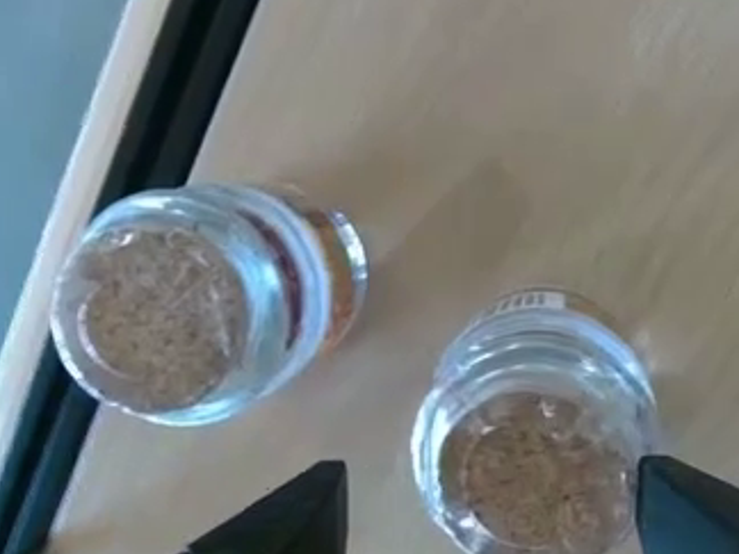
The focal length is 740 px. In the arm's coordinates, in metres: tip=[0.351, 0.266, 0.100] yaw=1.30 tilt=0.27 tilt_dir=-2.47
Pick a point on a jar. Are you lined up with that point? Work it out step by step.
Jar: at (534, 436)
Going straight down, the gripper lands at: (488, 488)
Error right in the image: about 0.007 m
Error up in the image: about 0.008 m
Image right, in the arm's axes = (cos(yaw), sin(yaw)) = (cos(1.30), sin(1.30)) = (0.267, 0.964)
Image up, in the arm's axes = (-sin(yaw), cos(yaw)) = (-0.964, 0.267)
Move = error right * image right + error up * image up = 0.007 * (0.267, 0.964) + 0.008 * (-0.964, 0.267) = (-0.006, 0.009) m
Target = tip + move = (0.351, 0.266) + (-0.006, 0.009) = (0.345, 0.275) m
Length of the move = sqrt((-0.006)^2 + 0.009^2) = 0.011 m
Lined up (within 0.02 m)? 0.011 < 0.02, so yes
